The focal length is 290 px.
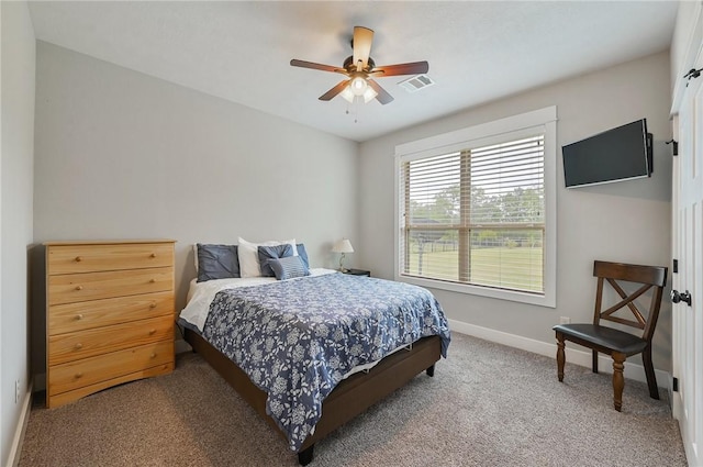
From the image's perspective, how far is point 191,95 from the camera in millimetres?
3092

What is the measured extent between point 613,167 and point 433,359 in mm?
2188

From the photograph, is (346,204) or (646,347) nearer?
(646,347)

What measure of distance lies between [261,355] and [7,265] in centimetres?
139

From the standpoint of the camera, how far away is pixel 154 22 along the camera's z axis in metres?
2.11

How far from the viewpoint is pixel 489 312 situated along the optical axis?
11.1 ft

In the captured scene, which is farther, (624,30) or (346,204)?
(346,204)

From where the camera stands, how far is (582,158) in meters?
2.61

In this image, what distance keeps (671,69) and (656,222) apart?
1178mm

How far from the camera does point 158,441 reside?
1757 millimetres

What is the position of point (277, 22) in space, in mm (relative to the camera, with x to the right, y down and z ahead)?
(-529, -1506, 2074)

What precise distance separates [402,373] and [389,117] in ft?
9.88

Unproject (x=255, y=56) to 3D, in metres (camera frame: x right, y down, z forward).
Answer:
(-0.82, -1.51, 2.48)

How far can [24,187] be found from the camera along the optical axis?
196 cm

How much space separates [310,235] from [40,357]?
112 inches

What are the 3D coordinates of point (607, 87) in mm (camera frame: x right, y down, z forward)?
(2285, -1301, 2588)

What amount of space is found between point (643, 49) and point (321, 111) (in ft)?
9.89

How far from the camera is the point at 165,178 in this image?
2922 millimetres

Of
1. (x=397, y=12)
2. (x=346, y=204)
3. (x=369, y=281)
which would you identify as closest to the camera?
(x=397, y=12)

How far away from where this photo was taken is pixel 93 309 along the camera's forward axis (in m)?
2.23

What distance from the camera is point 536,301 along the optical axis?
3012 mm

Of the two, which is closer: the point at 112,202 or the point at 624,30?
the point at 624,30

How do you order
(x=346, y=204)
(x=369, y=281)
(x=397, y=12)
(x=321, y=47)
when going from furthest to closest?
(x=346, y=204) > (x=369, y=281) > (x=321, y=47) > (x=397, y=12)
